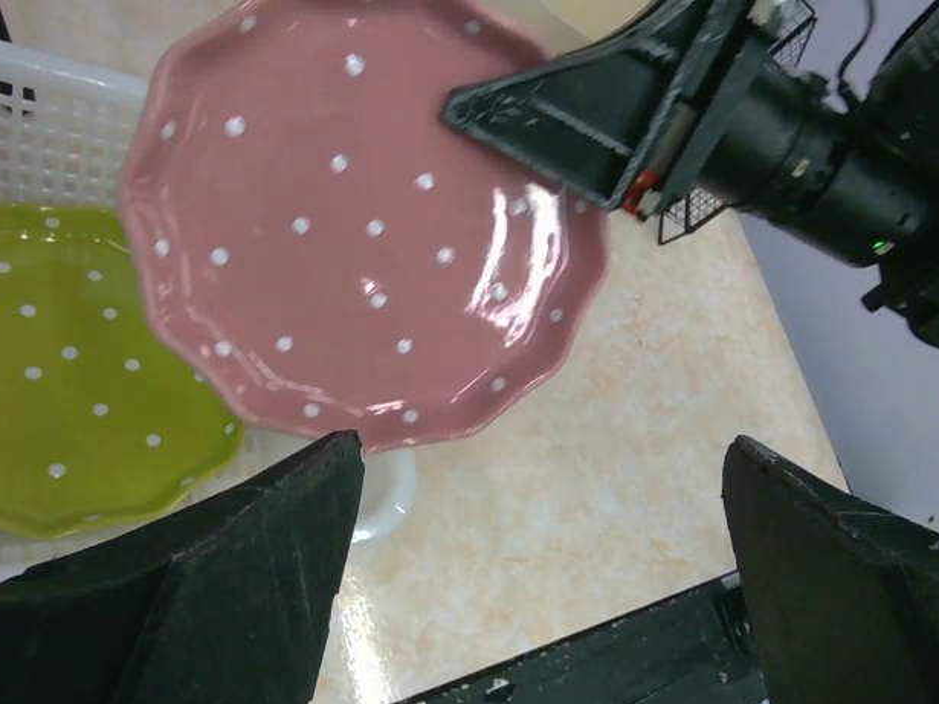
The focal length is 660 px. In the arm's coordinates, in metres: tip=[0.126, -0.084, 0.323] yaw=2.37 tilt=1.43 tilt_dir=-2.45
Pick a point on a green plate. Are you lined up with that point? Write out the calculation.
Green plate: at (31, 367)
Spot straight below the gripper: (217, 624)
Offset right in the picture ~ -0.126 m
Offset up in the picture ~ 0.117 m
Picture right, in the arm's axes = (cos(yaw), sin(yaw)) = (cos(2.37), sin(2.37)) = (-0.717, 0.697)
Picture up, in the arm's axes = (-sin(yaw), cos(yaw)) = (-0.697, -0.717)
Move = offset right * picture right + offset up * picture up = -0.126 * (-0.717, 0.697) + 0.117 * (-0.697, -0.717) = (0.009, -0.172) m
Target = tip + move = (0.126, -0.084) + (0.009, -0.172) = (0.135, -0.256) m
Length of the move = sqrt(0.009**2 + (-0.172)**2) = 0.172 m
Lined up (within 0.02 m)? 0.172 >= 0.02, so no
